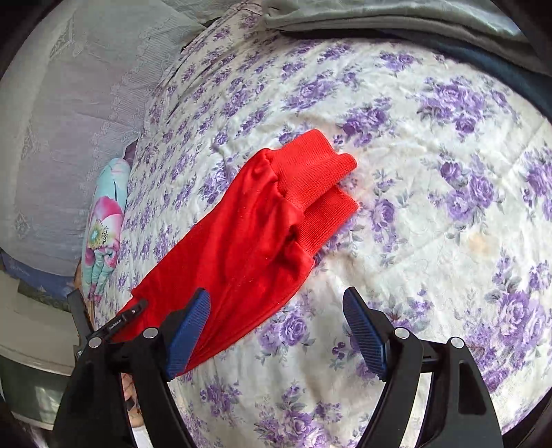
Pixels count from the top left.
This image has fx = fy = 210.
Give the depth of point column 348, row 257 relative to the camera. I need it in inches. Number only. 5.2
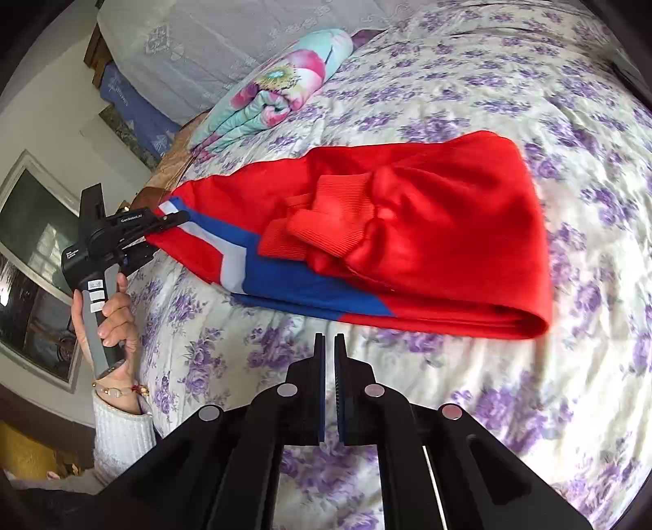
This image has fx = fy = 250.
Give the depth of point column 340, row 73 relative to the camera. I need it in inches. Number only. 18.5
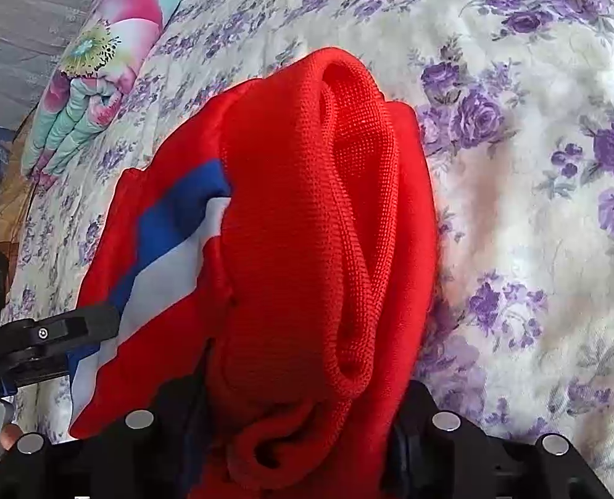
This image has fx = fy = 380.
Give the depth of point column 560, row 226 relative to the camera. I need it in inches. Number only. 3.4
